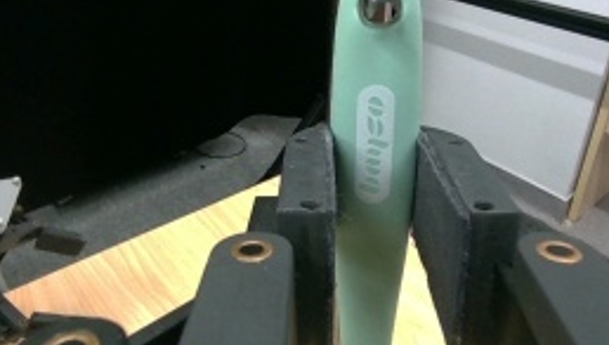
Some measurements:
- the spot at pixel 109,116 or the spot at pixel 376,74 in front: the spot at pixel 376,74
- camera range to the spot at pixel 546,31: 1.41 meters
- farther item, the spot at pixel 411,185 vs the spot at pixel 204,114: the spot at pixel 204,114
